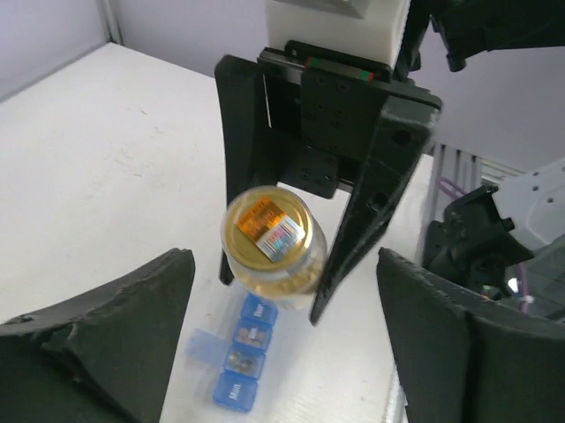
the pill bottle @ <274, 240> or the blue organiser strip @ <236, 387> closer to fingers the pill bottle
